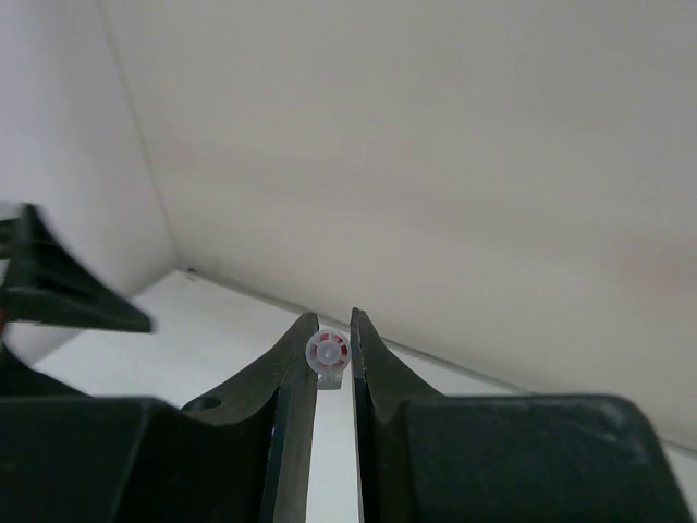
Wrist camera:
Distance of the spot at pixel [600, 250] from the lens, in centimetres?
around 51.1 centimetres
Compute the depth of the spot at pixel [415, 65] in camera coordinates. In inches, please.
around 19.6 inches
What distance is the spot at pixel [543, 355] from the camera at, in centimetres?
around 62.9 centimetres
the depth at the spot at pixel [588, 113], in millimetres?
around 444 millimetres
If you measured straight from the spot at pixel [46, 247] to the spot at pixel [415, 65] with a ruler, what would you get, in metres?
around 0.415 metres
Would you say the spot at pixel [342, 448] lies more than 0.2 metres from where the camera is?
yes
